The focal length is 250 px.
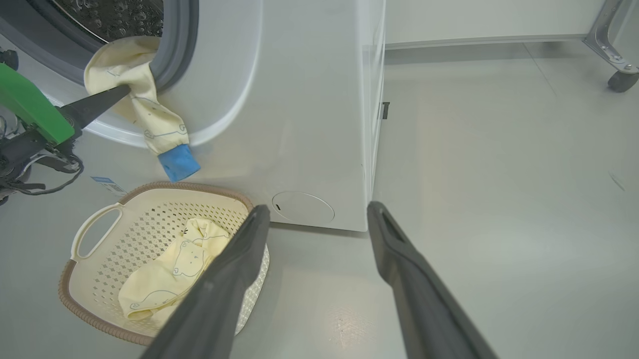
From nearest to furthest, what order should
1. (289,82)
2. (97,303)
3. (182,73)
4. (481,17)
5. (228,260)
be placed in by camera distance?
(228,260)
(289,82)
(182,73)
(97,303)
(481,17)

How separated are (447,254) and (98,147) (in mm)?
618

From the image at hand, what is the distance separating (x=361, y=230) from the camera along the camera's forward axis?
43.6cm

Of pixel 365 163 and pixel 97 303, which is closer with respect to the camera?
pixel 365 163

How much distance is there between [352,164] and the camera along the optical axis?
0.987 ft

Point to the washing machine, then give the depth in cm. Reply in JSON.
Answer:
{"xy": [309, 100], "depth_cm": 24.3}

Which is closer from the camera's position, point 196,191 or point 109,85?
point 109,85

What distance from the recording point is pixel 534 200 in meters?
0.45

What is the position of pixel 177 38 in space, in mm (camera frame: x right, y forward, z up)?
(-142, 242, 140)

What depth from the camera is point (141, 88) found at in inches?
11.31

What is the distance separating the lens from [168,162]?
0.33 metres

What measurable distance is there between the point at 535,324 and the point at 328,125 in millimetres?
397

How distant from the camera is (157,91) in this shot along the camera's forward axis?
30.5cm

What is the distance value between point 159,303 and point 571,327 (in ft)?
2.01

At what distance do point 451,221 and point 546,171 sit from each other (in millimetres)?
235

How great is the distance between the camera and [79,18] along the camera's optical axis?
13.63 inches

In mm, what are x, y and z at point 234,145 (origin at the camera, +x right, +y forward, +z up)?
(-111, 322, 43)

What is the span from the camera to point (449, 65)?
768 mm
